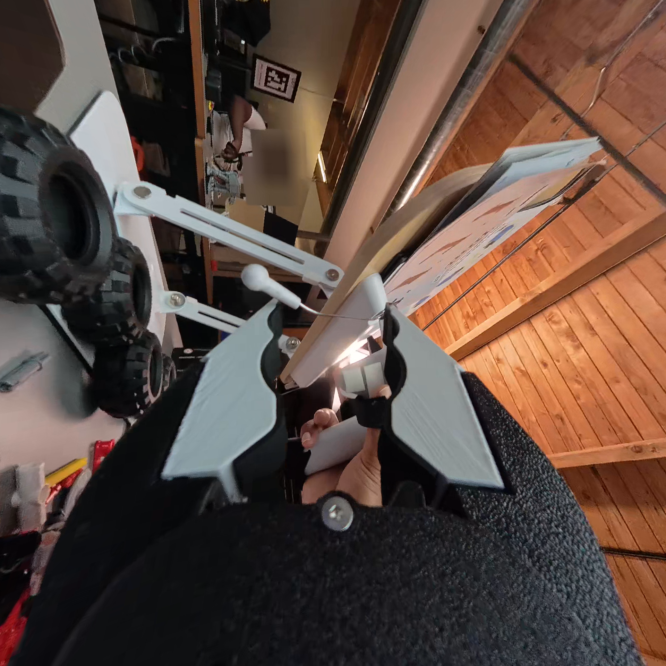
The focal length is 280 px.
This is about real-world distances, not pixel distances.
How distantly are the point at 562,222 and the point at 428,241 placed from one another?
3.066 metres

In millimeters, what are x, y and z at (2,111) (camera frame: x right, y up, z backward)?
(-86, 57, -72)

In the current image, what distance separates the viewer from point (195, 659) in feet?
0.121

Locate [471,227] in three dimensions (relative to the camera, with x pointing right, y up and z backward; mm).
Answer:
(88, 67, -177)

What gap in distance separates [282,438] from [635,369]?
280.5cm

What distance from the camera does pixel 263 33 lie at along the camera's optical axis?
1712mm

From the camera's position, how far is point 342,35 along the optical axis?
2628mm

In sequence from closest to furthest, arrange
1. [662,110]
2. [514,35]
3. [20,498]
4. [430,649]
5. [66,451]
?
[430,649] → [20,498] → [66,451] → [662,110] → [514,35]

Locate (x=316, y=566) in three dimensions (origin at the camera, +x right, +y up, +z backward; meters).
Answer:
(-0.003, -0.038, -0.045)

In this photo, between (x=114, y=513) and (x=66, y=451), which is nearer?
(x=114, y=513)

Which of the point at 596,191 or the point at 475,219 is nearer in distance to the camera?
the point at 475,219

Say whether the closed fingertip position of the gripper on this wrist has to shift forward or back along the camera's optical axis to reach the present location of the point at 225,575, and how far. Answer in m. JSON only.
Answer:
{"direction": "back", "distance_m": 0.109}

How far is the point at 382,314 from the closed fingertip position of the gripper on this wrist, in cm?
3.9

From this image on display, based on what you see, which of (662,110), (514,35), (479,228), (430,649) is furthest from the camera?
(514,35)

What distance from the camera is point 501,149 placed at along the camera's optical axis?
2.933 meters

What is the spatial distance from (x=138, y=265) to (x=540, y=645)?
0.194m

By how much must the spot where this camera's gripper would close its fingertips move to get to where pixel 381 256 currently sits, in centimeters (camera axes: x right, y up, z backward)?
(2.7, 2.7, -0.1)

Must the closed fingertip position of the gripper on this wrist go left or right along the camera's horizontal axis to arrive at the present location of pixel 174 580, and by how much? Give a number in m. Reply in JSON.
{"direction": "left", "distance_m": 0.025}

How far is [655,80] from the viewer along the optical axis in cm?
189.0

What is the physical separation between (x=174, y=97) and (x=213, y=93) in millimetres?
214

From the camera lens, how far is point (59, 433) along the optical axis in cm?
13.3

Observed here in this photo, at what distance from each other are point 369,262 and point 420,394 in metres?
0.092

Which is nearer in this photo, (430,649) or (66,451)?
(430,649)

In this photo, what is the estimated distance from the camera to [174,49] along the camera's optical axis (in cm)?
102.6

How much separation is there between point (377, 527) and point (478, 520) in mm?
21

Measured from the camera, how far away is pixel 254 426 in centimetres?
7.2

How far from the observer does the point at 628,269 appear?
1972mm
